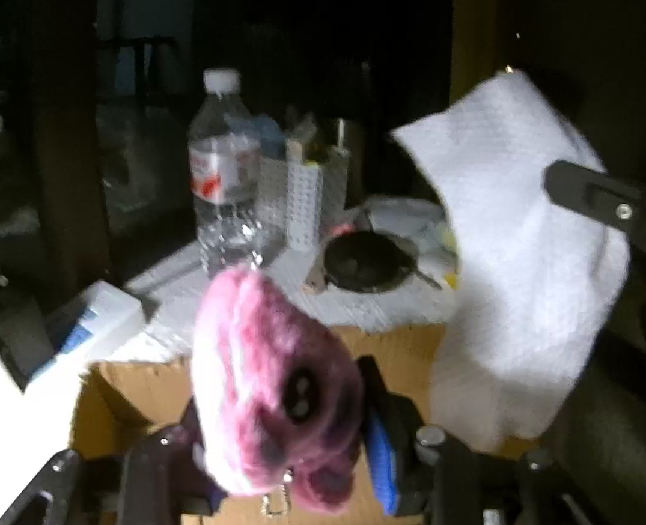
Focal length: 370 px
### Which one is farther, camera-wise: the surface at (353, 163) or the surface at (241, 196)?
The surface at (353, 163) lies farther out.

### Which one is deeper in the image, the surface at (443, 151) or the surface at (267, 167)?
The surface at (267, 167) sits farther back.

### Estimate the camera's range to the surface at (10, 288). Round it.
Maybe 20 cm.

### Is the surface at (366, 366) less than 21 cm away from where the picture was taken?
yes

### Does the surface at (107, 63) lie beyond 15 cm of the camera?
yes

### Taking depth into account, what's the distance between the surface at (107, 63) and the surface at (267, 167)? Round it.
Roughly 23 cm in a straight line.

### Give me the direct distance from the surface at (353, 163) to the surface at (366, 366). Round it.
roughly 46 cm

